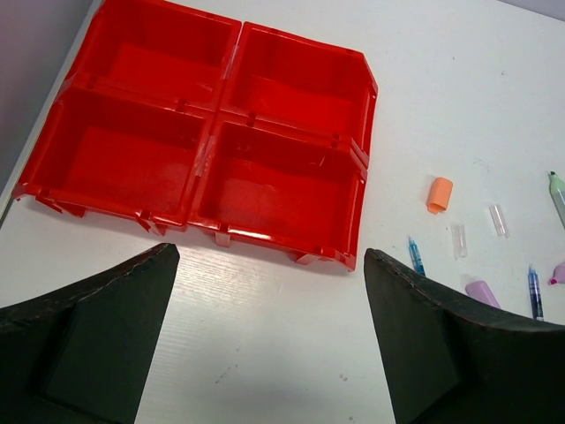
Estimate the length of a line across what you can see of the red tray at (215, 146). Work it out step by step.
True size: about 33.7 cm
Edge pixels: (57, 94), (368, 160)
Apparent size = sqrt((368 - 57)^2 + (160 - 94)^2) = 318 px
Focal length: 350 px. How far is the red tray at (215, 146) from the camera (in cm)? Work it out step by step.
Depth = focal length * true size / apparent size = 350 * 33.7 / 318 = 37.1 cm
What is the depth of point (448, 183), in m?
0.439
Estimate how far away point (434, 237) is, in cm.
43.3
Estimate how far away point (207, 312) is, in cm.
37.0
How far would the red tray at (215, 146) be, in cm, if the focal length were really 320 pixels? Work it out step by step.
Depth = focal length * true size / apparent size = 320 * 33.7 / 318 = 33.9 cm
